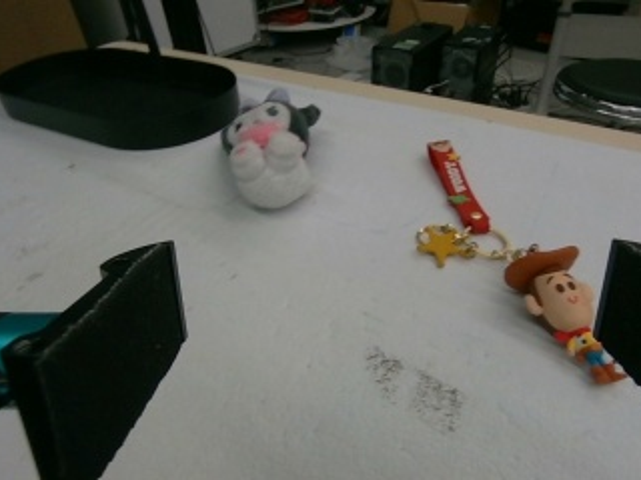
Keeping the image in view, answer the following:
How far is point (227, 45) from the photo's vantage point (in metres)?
2.44

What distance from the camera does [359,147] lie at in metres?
0.38

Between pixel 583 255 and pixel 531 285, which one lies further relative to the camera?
pixel 583 255

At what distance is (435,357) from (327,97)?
34.5 centimetres

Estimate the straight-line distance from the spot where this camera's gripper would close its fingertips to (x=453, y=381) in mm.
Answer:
115

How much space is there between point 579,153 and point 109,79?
53.7 cm

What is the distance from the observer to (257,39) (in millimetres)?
2640

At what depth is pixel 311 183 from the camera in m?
0.34

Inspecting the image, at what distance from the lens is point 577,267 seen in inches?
9.81

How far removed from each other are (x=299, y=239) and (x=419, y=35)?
162.9 centimetres

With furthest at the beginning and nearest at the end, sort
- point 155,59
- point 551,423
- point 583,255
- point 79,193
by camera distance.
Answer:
point 155,59
point 79,193
point 583,255
point 551,423

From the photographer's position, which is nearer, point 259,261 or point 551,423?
point 551,423

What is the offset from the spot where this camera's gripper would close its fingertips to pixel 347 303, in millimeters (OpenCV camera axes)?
(1, 29, 130)

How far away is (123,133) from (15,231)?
12.3 centimetres

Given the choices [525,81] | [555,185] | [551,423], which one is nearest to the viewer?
[551,423]

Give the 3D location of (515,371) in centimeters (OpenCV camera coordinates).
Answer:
(9.2, 6.2, 20.0)

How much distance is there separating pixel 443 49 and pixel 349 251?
160.9 cm

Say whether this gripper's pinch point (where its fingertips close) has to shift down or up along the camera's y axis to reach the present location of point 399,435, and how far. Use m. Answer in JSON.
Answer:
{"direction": "down", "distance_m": 0.076}

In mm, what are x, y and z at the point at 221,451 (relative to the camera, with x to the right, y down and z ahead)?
(-41, 88, 183)

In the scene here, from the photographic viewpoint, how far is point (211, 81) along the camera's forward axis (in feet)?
1.63

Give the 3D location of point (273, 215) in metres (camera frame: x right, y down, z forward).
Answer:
(-0.033, -0.018, 0.310)

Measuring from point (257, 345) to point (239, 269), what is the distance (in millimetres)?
61

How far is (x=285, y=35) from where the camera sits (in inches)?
111.28

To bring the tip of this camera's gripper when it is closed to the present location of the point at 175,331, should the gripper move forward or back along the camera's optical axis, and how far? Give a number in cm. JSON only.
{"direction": "back", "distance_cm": 2.2}

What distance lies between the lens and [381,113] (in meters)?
0.43

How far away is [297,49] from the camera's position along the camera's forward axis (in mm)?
2733

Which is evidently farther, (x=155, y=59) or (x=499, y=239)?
(x=155, y=59)
